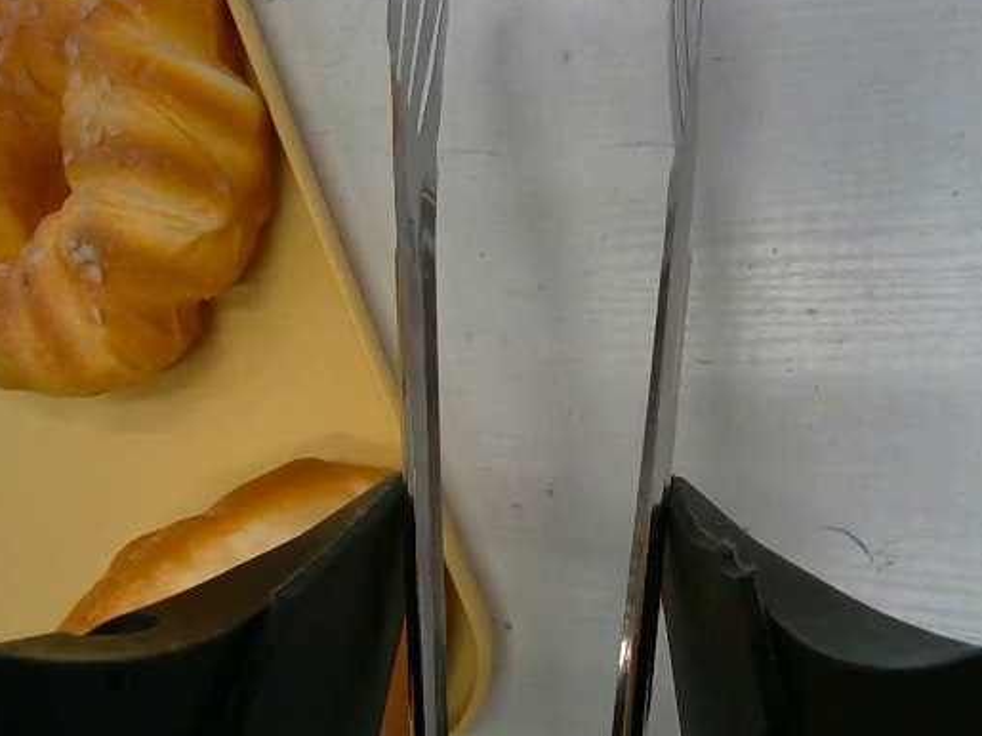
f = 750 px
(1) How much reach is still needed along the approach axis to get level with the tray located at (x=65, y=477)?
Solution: About 6.0 centimetres.
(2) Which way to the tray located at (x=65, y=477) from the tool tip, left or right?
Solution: Left.
